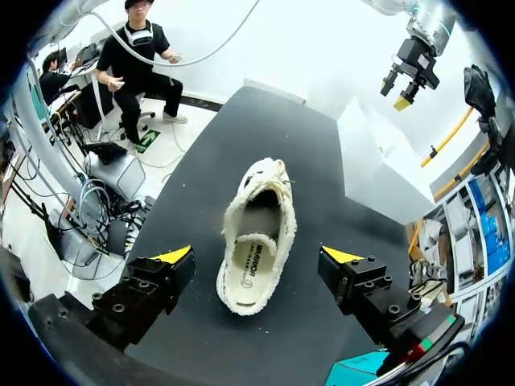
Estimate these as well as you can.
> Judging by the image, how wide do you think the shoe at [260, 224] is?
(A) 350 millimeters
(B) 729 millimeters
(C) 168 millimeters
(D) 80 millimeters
D
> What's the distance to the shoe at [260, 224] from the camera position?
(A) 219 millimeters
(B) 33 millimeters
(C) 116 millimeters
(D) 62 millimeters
A
